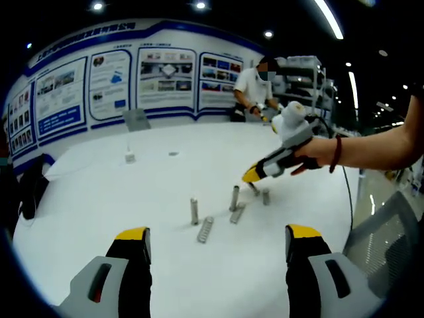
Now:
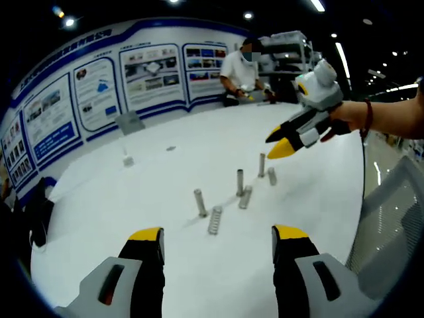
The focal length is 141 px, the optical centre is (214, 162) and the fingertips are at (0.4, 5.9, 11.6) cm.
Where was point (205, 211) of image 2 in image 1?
[197, 219]
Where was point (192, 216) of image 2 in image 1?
[184, 222]
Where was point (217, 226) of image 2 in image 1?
[207, 235]
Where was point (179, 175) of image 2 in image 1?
[177, 181]
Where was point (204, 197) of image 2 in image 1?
[198, 207]
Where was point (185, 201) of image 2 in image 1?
[180, 207]
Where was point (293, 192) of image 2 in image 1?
[283, 214]
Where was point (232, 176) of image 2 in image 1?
[229, 191]
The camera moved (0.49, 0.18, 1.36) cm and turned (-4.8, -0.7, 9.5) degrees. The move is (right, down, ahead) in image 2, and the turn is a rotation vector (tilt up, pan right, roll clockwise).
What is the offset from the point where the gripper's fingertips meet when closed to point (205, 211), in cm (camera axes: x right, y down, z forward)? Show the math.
Same point in image 1: (197, 219)
Lens distortion: small
With the camera's turn undone = (197, 219) rotated by (4.8, 0.7, -9.5) degrees = (208, 207)
Shift in y = 207 - 211 = -4 px, too small to triangulate
Depth by eye ≈ 23.2 cm
Right of the camera ≈ -1.6 cm
Down from the camera ≈ 8.4 cm
From the fingertips = (right, down, depth) - fingertips = (-1.6, 8.4, 23.2) - (0.4, 5.9, 11.6) = (-2.0, 2.5, 11.6) cm
If I closed now, would that point be between the fingertips? no
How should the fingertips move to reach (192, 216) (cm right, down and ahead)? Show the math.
Same point in image 1: (184, 222)
Lens distortion: small
With the camera's turn undone = (184, 222) rotated by (4.8, 0.7, -9.5) degrees = (196, 212)
Shift in x = 196 - 192 = 4 px, too small to triangulate
Depth by eye ≈ 23.9 cm
Right of the camera ≈ -4.1 cm
Down from the camera ≈ 9.8 cm
From the fingertips = (right, down, depth) - fingertips = (-4.1, 9.8, 23.9) - (0.4, 5.9, 11.6) = (-4.5, 3.9, 12.3) cm
If I closed now, would that point be between the fingertips? no
